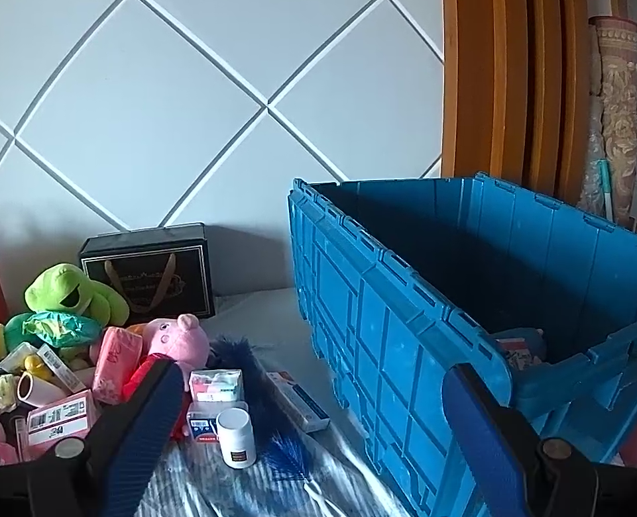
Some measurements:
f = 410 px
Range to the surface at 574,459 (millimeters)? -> 70 mm
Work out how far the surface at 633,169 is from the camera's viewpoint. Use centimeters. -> 107.0 cm
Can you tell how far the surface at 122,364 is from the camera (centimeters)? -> 55.0 cm
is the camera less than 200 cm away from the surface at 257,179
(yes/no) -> yes
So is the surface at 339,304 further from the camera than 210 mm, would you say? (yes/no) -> yes
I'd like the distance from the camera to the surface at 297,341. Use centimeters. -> 78.3 cm
